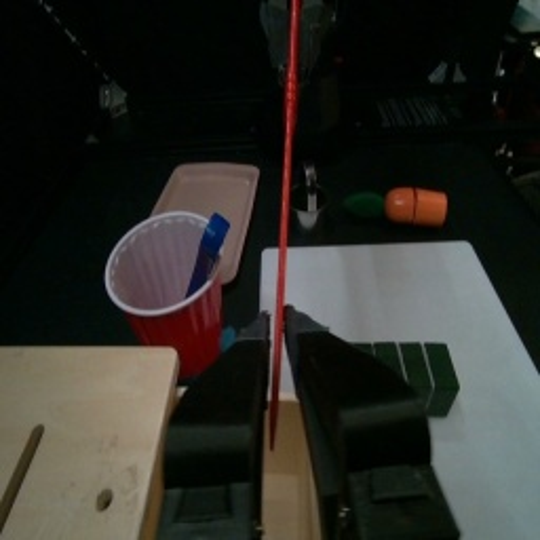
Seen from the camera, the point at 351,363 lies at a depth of 88 mm.
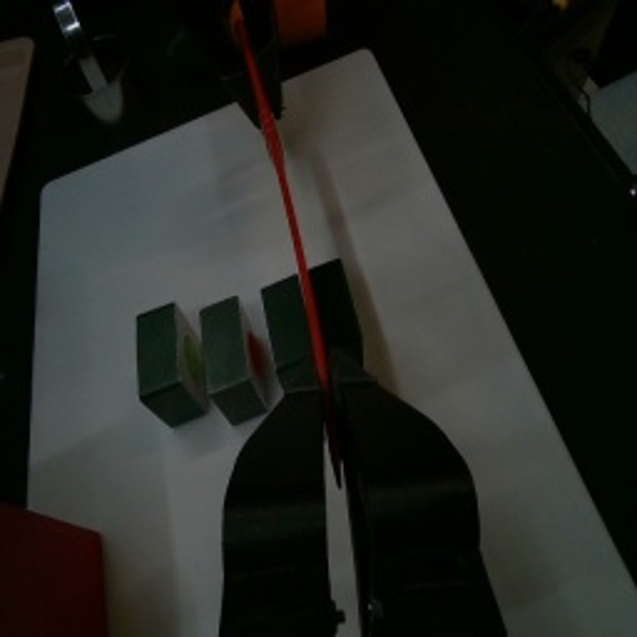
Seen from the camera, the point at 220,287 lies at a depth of 242 mm.
